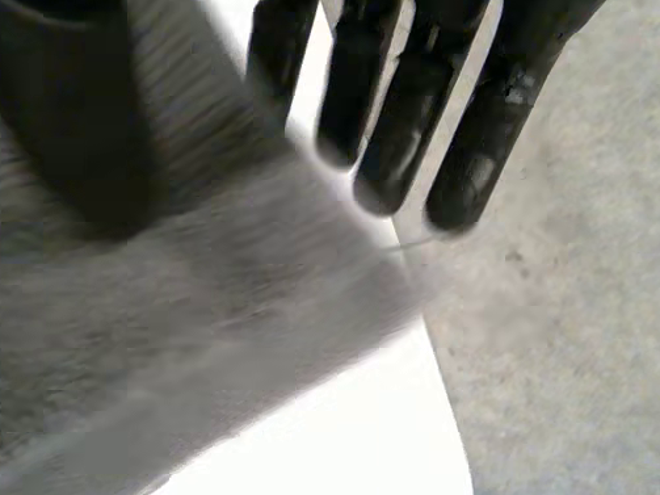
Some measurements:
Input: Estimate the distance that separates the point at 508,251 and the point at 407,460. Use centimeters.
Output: 23.2 cm
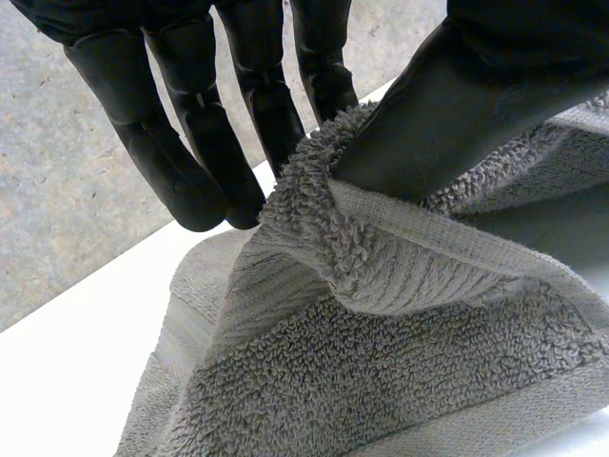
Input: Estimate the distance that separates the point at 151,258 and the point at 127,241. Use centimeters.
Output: 10.5 cm
